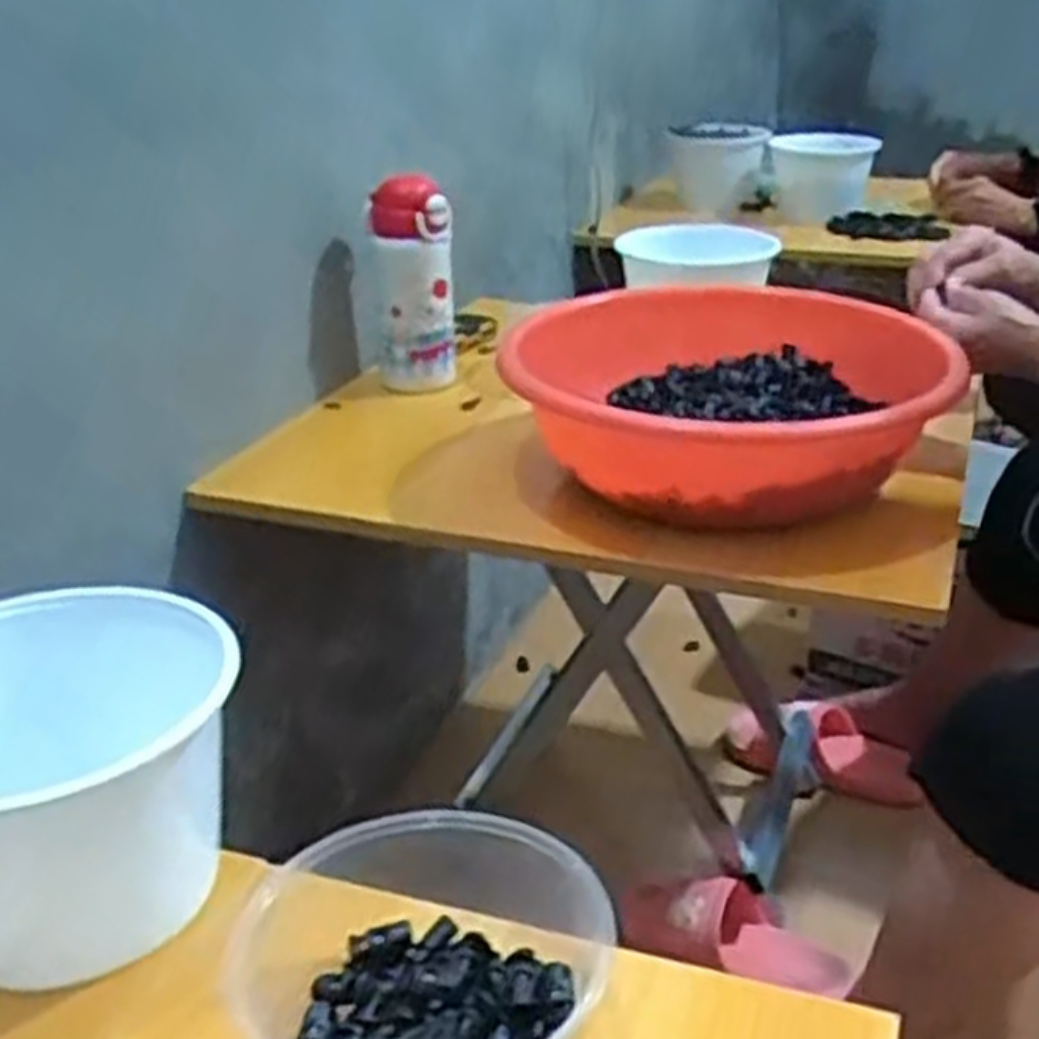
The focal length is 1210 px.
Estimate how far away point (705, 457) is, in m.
0.879
